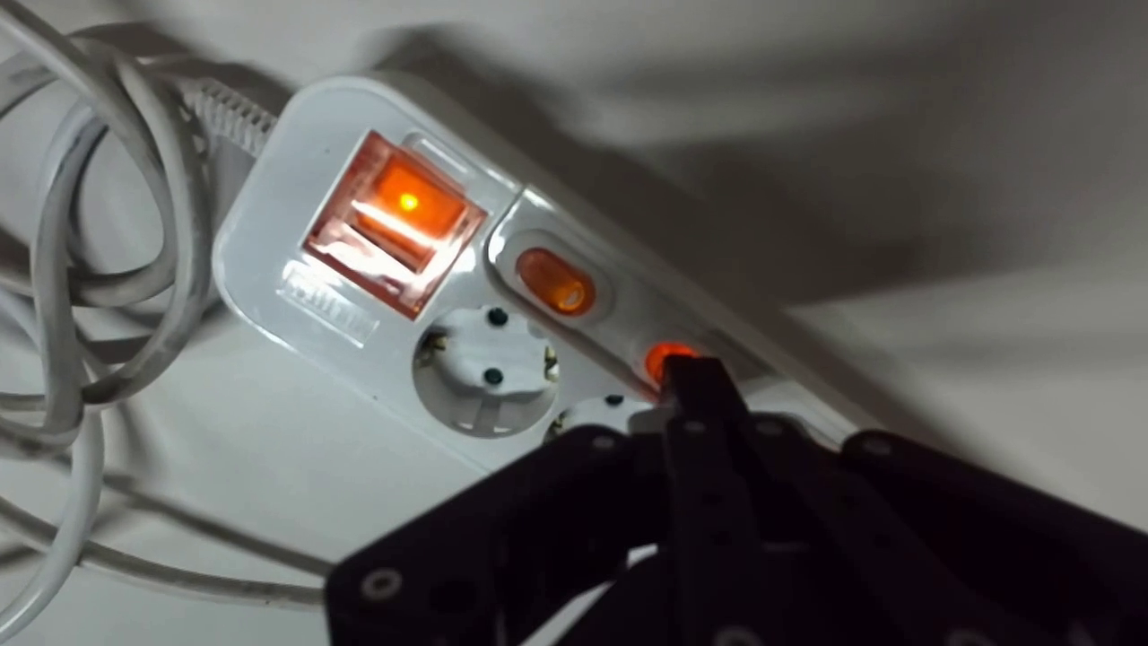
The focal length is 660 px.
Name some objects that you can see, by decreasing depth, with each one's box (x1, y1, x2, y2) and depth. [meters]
white power cable: [0, 0, 322, 642], 0.165 m
white power strip: [214, 75, 855, 470], 0.162 m

